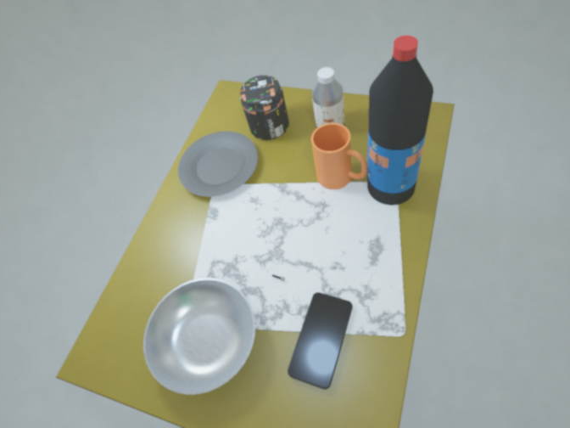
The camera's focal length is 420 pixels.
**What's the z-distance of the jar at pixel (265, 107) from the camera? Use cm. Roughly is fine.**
81

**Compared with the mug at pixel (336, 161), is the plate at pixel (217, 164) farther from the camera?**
Yes.

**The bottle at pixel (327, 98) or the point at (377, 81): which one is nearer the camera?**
point at (377, 81)

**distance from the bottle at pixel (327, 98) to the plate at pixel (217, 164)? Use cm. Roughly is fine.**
26

